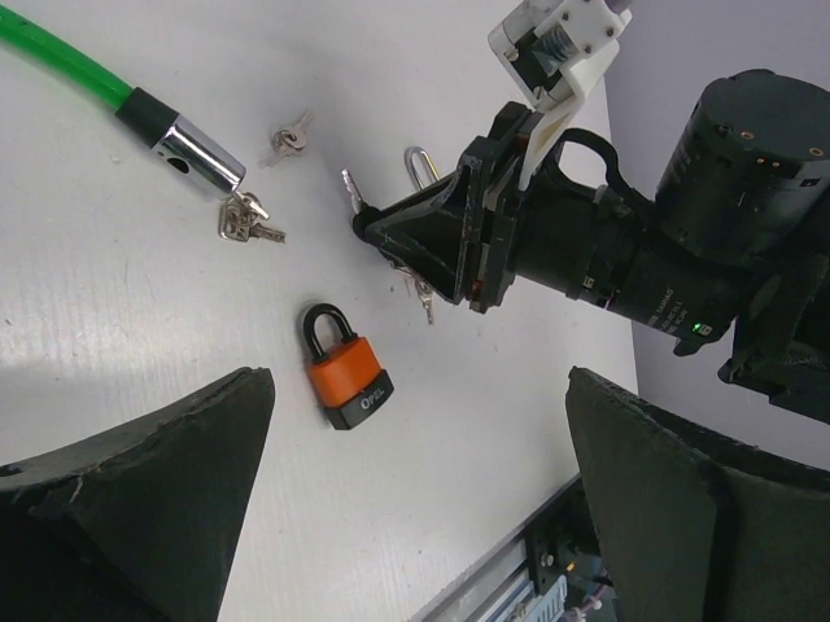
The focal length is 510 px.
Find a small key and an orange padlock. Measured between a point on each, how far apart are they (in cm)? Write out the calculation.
Small key: pixel (289, 141), depth: about 29.6 cm
Orange padlock: pixel (353, 388), depth: about 29.9 cm
Gap across the image: about 14.9 cm
Depth gap = 29.9 - 29.6 = 0.3 cm
Straight-line distance = sqrt(gap across the image^2 + depth gap^2) = sqrt(14.9^2 + 0.3^2) = 14.9 cm
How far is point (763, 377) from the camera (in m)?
0.227
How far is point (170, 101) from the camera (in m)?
0.249
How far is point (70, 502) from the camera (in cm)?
6.6
